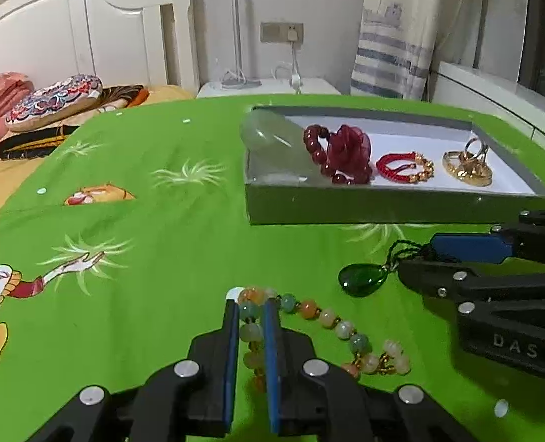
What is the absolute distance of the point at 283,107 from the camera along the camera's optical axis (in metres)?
0.326

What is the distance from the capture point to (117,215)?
220mm

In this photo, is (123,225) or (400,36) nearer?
(123,225)

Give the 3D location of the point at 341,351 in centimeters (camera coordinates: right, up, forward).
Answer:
(3.5, -6.3, 13.9)

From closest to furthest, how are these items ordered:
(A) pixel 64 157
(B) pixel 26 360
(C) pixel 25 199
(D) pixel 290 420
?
(D) pixel 290 420 → (B) pixel 26 360 → (C) pixel 25 199 → (A) pixel 64 157

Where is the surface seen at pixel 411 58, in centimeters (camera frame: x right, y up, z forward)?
(43.9, 50.8, 79.4)

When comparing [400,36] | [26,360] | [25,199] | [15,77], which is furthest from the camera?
[15,77]

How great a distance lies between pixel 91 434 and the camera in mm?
46

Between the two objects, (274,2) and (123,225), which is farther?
(274,2)

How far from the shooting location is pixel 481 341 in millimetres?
90

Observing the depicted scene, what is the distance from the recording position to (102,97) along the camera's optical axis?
2.883ft

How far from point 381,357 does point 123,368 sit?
12.7cm

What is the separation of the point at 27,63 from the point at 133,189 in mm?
1378

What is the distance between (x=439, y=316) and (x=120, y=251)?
204 mm

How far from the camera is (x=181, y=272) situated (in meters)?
0.177

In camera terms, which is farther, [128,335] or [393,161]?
[393,161]

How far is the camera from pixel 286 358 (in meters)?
0.085

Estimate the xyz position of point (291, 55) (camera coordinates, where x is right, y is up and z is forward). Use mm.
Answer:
(87, 689, 1154)

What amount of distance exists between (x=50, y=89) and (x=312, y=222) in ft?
3.566

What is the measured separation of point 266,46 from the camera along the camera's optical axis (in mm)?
1122

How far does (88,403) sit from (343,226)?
0.614 feet

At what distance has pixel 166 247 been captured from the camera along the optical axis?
19.4 centimetres

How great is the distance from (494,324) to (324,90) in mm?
1098
